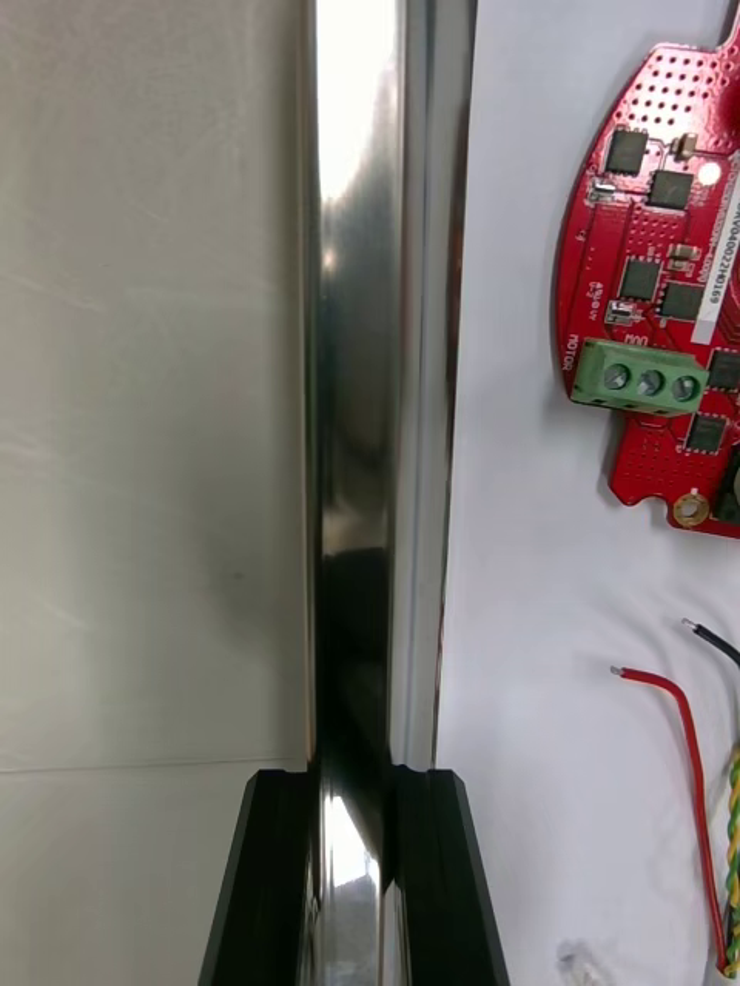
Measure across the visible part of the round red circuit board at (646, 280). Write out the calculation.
True size ≈ 7.5 cm
Endpoints: (646, 56), (646, 499)
Apparent size = 499 - 56 = 443 px
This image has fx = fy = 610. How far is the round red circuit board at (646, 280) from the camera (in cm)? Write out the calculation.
Distance from the camera = focal length · true size / apparent size = 610 · 7.5 / 443 = 10.3 cm
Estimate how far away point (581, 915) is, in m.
0.151
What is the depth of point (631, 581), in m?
0.124
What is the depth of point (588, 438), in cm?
11.5
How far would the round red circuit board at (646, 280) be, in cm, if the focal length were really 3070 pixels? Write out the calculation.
Distance from the camera = focal length · true size / apparent size = 3070 · 7.5 / 443 = 52.0 cm
